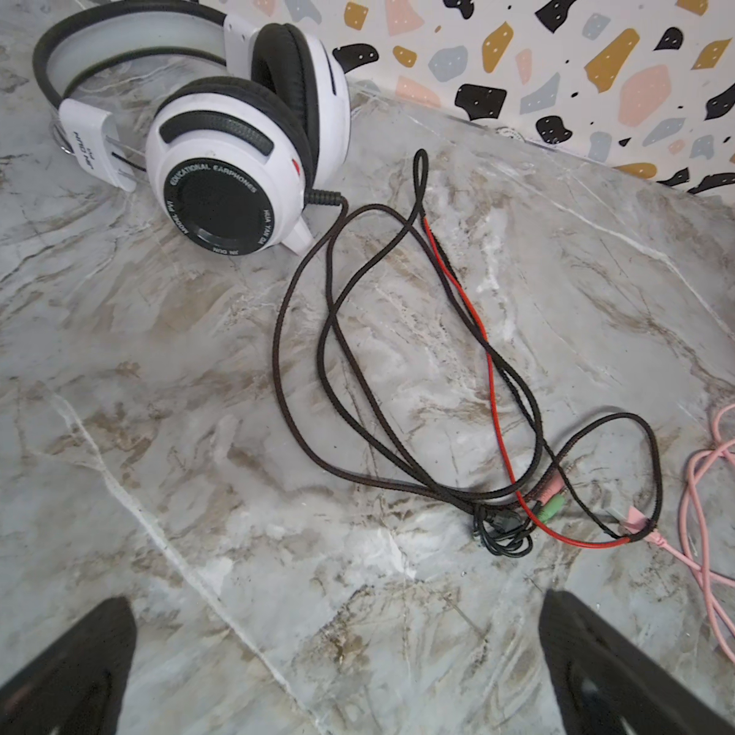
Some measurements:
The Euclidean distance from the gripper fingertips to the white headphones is 23.0 cm.
